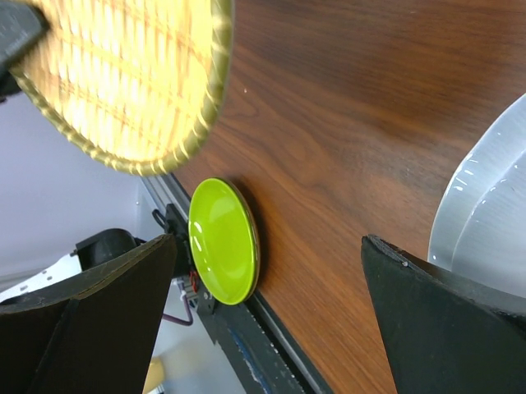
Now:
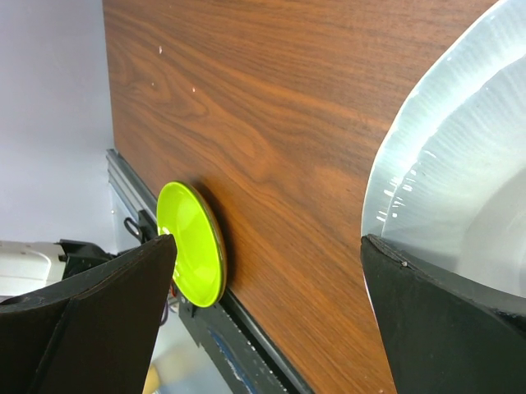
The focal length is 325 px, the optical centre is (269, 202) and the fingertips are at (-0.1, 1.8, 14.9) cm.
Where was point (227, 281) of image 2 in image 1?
[258, 281]
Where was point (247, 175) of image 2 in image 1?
[293, 178]
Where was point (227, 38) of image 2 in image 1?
[288, 44]
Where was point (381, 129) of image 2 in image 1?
[450, 144]
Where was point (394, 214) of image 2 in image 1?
[470, 232]
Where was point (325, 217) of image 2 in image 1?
[375, 226]
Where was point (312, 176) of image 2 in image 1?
[367, 184]
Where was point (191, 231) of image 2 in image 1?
[224, 228]
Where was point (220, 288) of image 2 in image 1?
[251, 287]
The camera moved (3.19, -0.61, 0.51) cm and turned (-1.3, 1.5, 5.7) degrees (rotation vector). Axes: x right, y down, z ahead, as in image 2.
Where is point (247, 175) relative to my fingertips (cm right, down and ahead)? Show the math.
Match in image 1: (293, 178)
Lens distortion: small
Without the rotation = (293, 178) rotated by (1.3, -1.5, -5.7) degrees = (282, 169)
Parallax in x = 282 - 247 = 35 px
Pixels from centre = 282 - 269 = 13 px
Depth = (focal length * move right - pixels from centre * move ahead) / parallax = (325 * 3.19 - 13 * 0.51) / 35 = (1036.75 - 6.63) / 35 = 1030.12 / 35 = 29.4 cm
Right of the camera = (x - centre x) * depth / focal length = (247 - 269) * 29.4 / 325 = -2.0 cm
Down from the camera = (y - centre y) * depth / focal length = (175 - 202) * 29.4 / 325 = -2.4 cm
From the fingertips = (right, down, depth) - fingertips = (-2.0, -2.4, 29.4) - (-0.1, 1.8, 14.9) = (-1.9, -4.2, 14.5) cm
Between the fingers? no
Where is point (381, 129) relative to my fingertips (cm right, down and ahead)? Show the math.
Match in image 1: (450, 144)
Lens distortion: small
Without the rotation = (450, 144) rotated by (1.3, -1.5, -5.7) degrees = (433, 120)
Parallax in x = 433 - 381 = 52 px
Pixels from centre = 433 - 269 = 164 px
Depth = (focal length * move right - pixels from centre * move ahead) / parallax = (325 * 3.19 - 164 * 0.51) / 52 = (1036.75 - 83.64) / 52 = 953.11 / 52 = 18.3 cm
Right of the camera = (x - centre x) * depth / focal length = (381 - 269) * 18.3 / 325 = 6.3 cm
Down from the camera = (y - centre y) * depth / focal length = (129 - 202) * 18.3 / 325 = -4.1 cm
From the fingertips = (right, down, depth) - fingertips = (6.3, -4.1, 18.3) - (-0.1, 1.8, 14.9) = (6.4, -5.9, 3.4) cm
Between the fingers? no
